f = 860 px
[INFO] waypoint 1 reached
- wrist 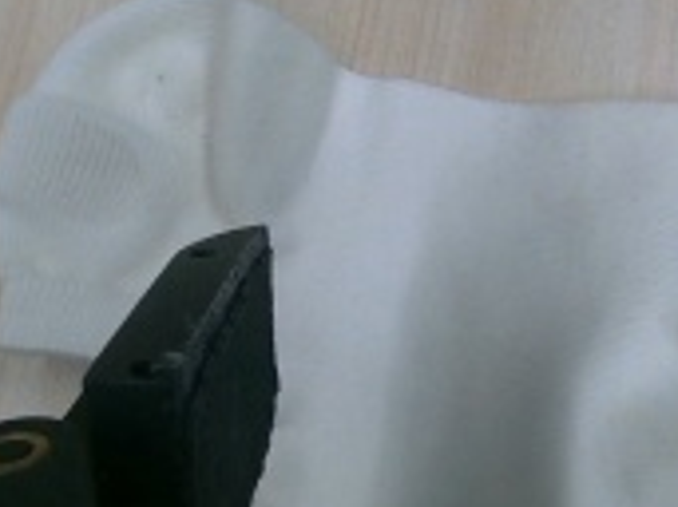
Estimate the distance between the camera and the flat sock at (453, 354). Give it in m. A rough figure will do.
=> roughly 0.15 m
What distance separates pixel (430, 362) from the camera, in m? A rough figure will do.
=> roughly 0.15 m
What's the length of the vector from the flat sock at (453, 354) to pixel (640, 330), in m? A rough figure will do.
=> roughly 0.03 m
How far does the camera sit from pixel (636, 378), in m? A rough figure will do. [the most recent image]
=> roughly 0.15 m
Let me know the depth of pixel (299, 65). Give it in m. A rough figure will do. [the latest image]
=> roughly 0.16 m
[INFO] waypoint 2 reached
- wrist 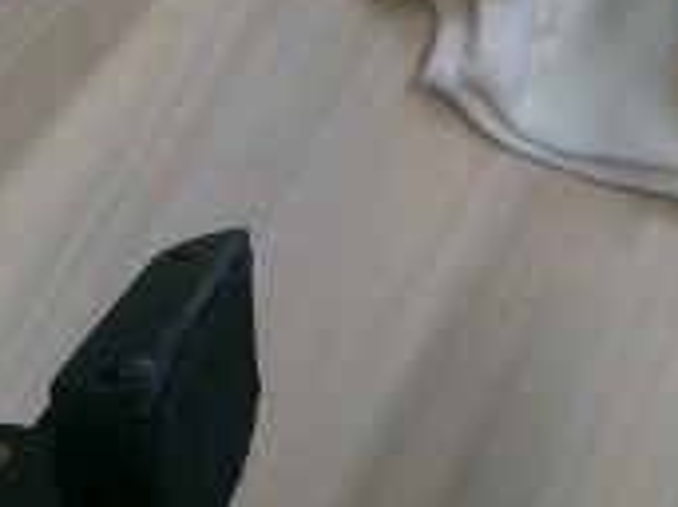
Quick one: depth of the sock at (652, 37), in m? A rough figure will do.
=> roughly 0.20 m
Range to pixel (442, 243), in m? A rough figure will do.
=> roughly 0.19 m
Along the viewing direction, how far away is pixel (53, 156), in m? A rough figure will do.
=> roughly 0.21 m
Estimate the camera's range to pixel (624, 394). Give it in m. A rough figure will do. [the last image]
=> roughly 0.18 m
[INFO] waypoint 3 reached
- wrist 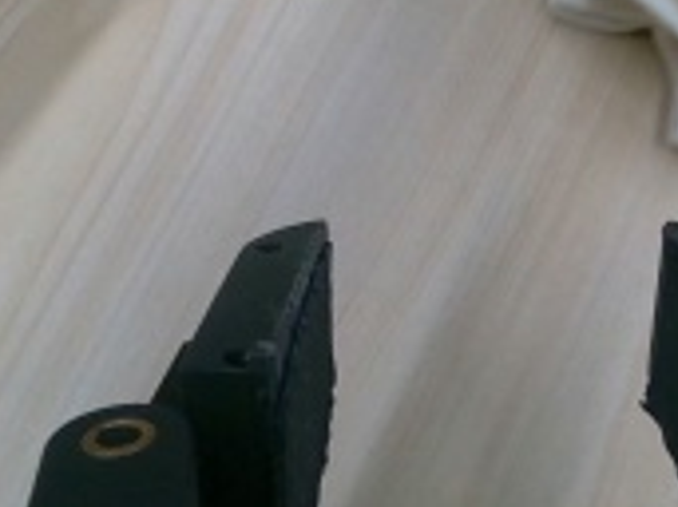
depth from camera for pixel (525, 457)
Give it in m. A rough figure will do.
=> roughly 0.16 m
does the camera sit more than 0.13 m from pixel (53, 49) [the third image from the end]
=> yes
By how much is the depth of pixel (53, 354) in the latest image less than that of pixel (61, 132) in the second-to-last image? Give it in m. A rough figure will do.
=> 0.03 m
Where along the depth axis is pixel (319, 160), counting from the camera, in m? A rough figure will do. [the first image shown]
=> roughly 0.16 m
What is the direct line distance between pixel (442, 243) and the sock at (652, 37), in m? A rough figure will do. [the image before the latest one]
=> roughly 0.07 m
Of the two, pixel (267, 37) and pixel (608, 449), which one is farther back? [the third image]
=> pixel (267, 37)
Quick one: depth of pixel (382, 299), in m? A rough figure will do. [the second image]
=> roughly 0.19 m
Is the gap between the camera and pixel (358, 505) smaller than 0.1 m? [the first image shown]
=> no
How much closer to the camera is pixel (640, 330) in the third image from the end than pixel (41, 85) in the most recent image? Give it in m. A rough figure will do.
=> 0.05 m
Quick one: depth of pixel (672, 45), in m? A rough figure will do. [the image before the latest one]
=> roughly 0.20 m
